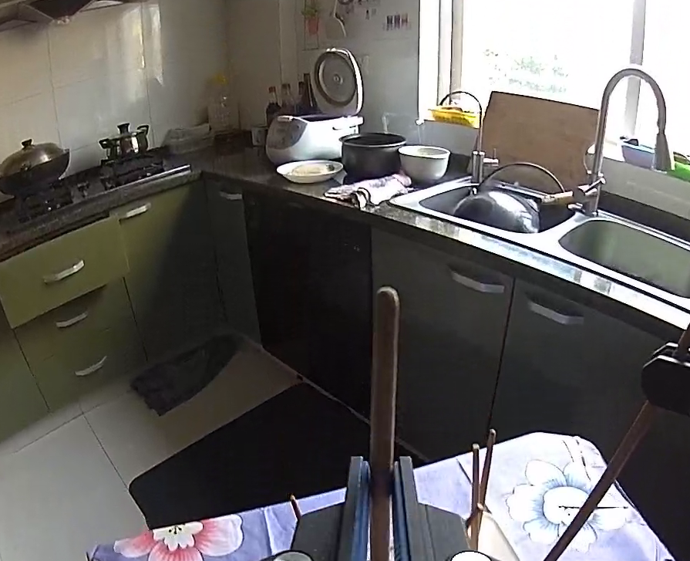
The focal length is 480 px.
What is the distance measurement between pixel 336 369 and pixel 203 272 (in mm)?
731

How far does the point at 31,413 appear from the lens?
1.512 metres

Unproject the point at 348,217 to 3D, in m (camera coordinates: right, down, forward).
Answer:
(0.009, -0.164, 1.219)

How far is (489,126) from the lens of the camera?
142.1 centimetres

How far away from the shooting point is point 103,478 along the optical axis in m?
1.406

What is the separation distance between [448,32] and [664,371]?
174.4 cm

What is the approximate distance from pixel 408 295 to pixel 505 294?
0.286 m

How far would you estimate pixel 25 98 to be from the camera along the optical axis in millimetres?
1602

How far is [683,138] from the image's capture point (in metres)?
1.091

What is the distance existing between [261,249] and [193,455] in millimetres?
750

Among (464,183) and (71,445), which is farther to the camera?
(71,445)

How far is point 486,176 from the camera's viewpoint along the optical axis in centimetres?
138.2

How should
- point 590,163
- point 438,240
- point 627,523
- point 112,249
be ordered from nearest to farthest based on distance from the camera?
point 627,523 < point 438,240 < point 590,163 < point 112,249

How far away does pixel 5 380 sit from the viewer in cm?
139.7

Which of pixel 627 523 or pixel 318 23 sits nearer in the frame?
pixel 627 523

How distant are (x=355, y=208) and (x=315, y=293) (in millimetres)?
390

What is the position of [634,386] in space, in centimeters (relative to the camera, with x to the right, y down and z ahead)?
(55.3, 18.5, 77.0)

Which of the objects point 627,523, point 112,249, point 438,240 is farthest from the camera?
point 112,249

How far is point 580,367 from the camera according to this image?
2.805ft

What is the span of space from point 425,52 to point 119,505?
6.123 ft

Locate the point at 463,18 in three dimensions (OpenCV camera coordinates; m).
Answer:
(0.406, -0.978, 1.514)

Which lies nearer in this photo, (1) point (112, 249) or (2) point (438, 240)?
(2) point (438, 240)

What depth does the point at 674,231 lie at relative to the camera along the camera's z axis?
1.074m
